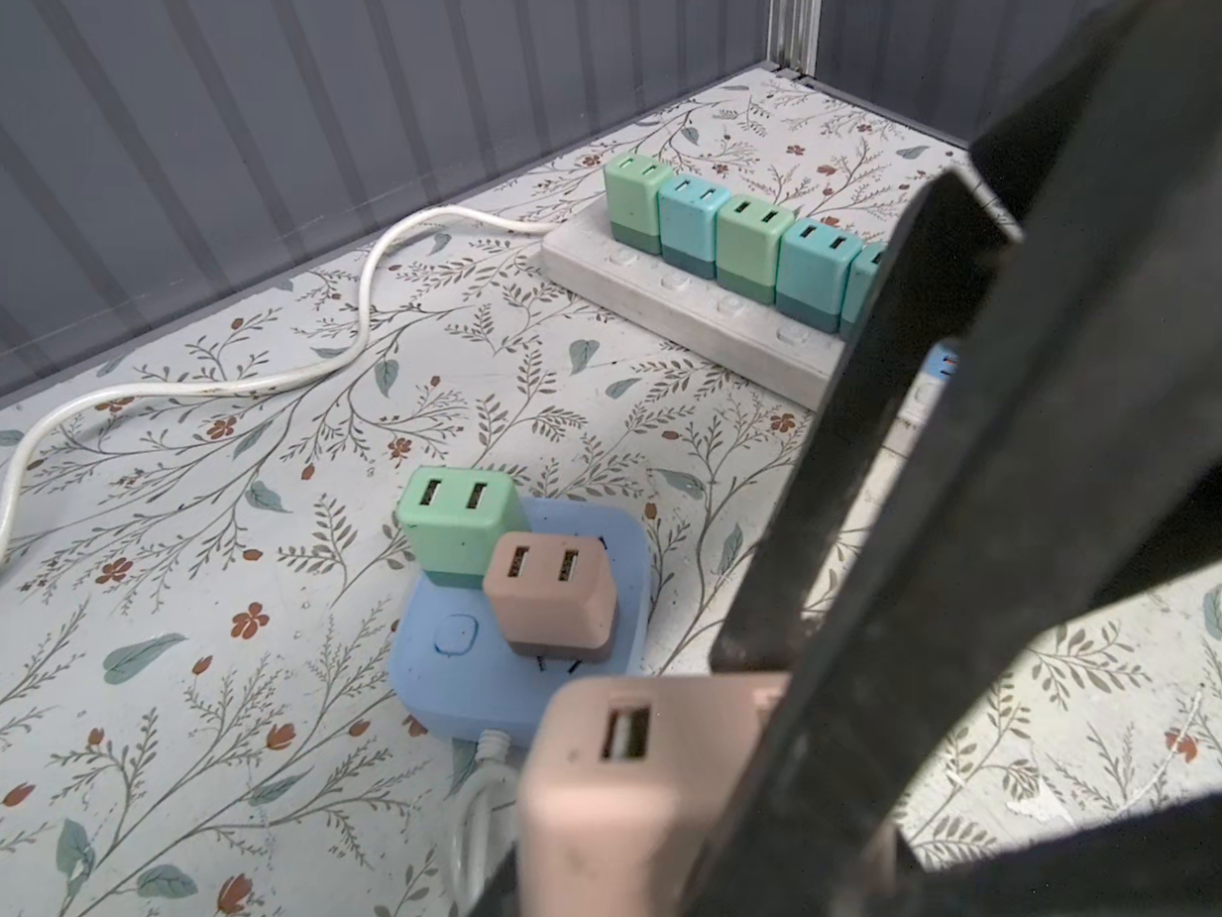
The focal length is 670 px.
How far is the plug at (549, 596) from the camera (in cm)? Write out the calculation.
True size ≈ 4.6 cm
Edge pixels: (544, 655), (555, 535)
Apparent size = √((555 − 544)² + (655 − 535)²) = 121 px
Depth = focal length × true size ÷ apparent size = 670 × 4.6 ÷ 121 = 25.5 cm
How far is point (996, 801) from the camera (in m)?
0.257
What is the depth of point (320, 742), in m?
0.273
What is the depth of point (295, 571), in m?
0.323
